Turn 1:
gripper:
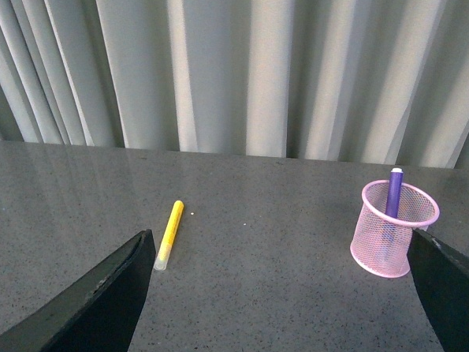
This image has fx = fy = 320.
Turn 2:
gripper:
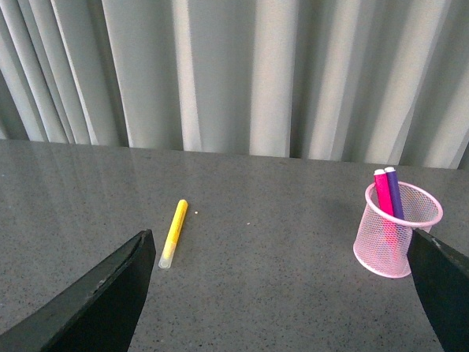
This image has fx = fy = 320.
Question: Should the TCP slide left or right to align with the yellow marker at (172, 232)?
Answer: It's left for the yellow marker at (172, 232).

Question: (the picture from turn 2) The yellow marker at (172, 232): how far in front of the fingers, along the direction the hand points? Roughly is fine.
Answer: About 27 centimetres.

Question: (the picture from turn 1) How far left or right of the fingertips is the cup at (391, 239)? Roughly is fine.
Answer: I'd say 16 centimetres right.

